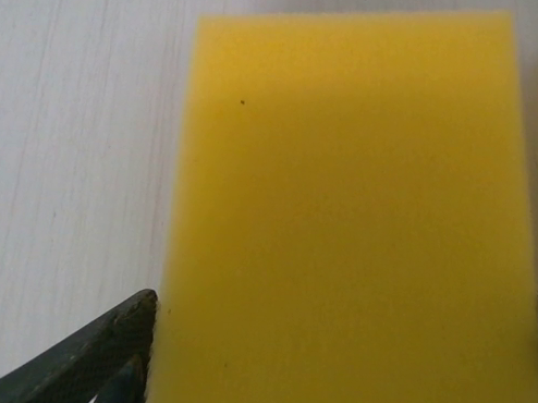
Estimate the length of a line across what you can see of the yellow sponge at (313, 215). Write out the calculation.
Physical size ≈ 6.8 cm
Endpoints: (174, 215), (528, 215)
Apparent size = 528 − 174 = 354 px
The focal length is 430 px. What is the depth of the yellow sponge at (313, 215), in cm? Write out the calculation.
Distance = focal length × physical size / apparent size = 430 × 6.8 / 354 = 8.3 cm
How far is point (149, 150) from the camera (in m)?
0.121
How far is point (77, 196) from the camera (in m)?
0.119
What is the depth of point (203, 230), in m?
0.082
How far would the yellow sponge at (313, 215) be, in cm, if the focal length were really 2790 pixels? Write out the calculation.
Distance = focal length × physical size / apparent size = 2790 × 6.8 / 354 = 53.6 cm
